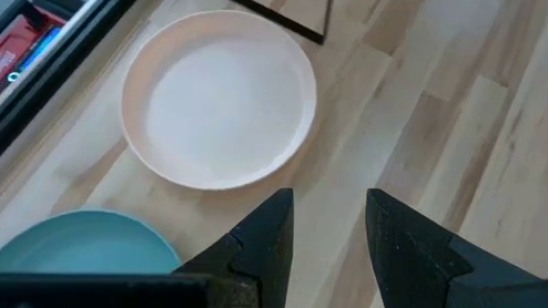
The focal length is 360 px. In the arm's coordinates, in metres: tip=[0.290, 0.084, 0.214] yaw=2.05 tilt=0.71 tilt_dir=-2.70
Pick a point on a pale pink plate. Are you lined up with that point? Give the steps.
Pale pink plate: pixel (219, 90)
Spot straight below the gripper: (307, 252)
Error right in the picture ≈ -0.088 m
Error up in the picture ≈ 0.157 m
Picture right, in the arm's axes = (cos(yaw), sin(yaw)) = (cos(2.05), sin(2.05)) = (-0.461, 0.887)
Picture up, in the arm's axes = (-sin(yaw), cos(yaw)) = (-0.887, -0.461)
Move = error right * picture right + error up * picture up = -0.088 * (-0.461, 0.887) + 0.157 * (-0.887, -0.461) = (-0.099, -0.150) m
Target = tip + move = (0.290, 0.084) + (-0.099, -0.150) = (0.191, -0.066) m
Length of the move = sqrt((-0.099)^2 + (-0.150)^2) = 0.180 m
Lined up (within 0.02 m)? 0.180 >= 0.02, so no
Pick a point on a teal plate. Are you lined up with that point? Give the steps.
Teal plate: pixel (89, 240)
Spot straight below the gripper: (307, 252)
Error right in the picture ≈ -0.191 m
Error up in the picture ≈ 0.009 m
Picture right, in the arm's axes = (cos(yaw), sin(yaw)) = (cos(2.05), sin(2.05)) = (-0.461, 0.887)
Picture up, in the arm's axes = (-sin(yaw), cos(yaw)) = (-0.887, -0.461)
Move = error right * picture right + error up * picture up = -0.191 * (-0.461, 0.887) + 0.009 * (-0.887, -0.461) = (0.080, -0.174) m
Target = tip + move = (0.290, 0.084) + (0.080, -0.174) = (0.370, -0.090) m
Length of the move = sqrt(0.080^2 + (-0.174)^2) = 0.192 m
Lined up (within 0.02 m)? 0.192 >= 0.02, so no
